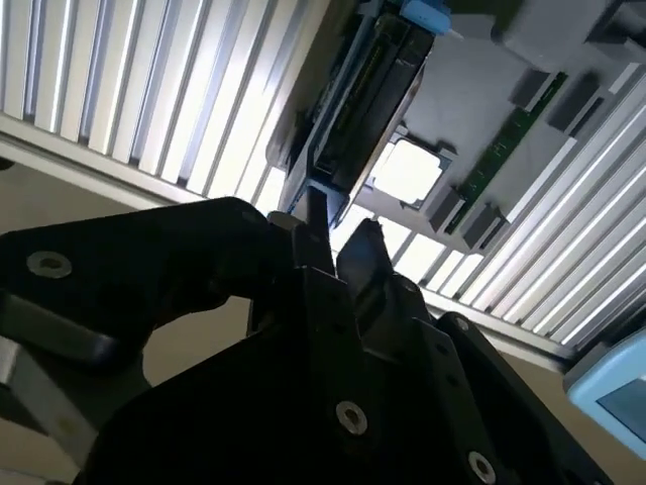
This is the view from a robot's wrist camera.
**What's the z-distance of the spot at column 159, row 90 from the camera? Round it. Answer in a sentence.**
From the viewpoint of this photo, the spot at column 159, row 90 is 12 inches away.

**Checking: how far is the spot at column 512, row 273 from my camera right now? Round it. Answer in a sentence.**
The spot at column 512, row 273 has a depth from the camera of 15 inches.

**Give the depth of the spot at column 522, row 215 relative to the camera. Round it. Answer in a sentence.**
The spot at column 522, row 215 is at a depth of 14 inches.

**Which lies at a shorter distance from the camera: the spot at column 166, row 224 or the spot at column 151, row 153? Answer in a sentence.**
Between the spot at column 166, row 224 and the spot at column 151, row 153, the lens is nearest to the spot at column 166, row 224.

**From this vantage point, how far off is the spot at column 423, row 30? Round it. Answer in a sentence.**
The z-distance from the camera to the spot at column 423, row 30 is 5 inches.

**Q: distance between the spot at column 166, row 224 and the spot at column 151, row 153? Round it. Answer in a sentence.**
distance from the spot at column 166, row 224 to the spot at column 151, row 153 is roughly 10 inches

